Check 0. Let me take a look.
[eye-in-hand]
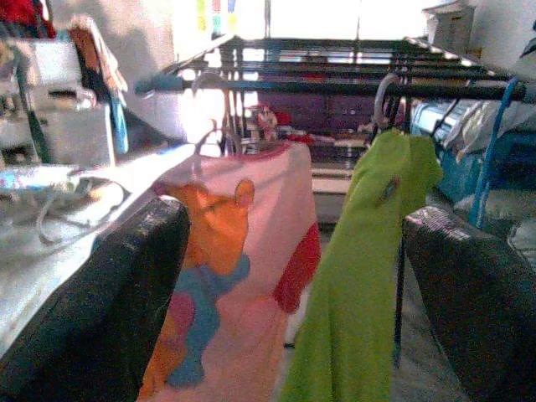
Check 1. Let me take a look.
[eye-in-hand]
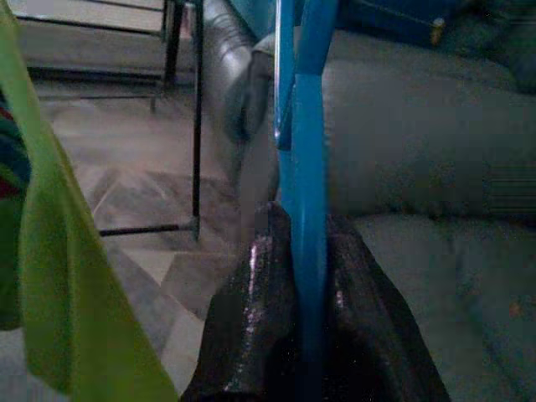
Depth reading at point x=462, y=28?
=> 83.2 centimetres.
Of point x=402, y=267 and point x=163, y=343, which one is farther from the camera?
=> Point x=163, y=343.
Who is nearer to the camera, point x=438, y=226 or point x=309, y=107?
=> Point x=309, y=107.
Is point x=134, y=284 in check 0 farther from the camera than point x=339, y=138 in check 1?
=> No.
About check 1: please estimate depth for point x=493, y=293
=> 45.4 centimetres.
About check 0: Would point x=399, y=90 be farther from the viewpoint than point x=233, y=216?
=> No.
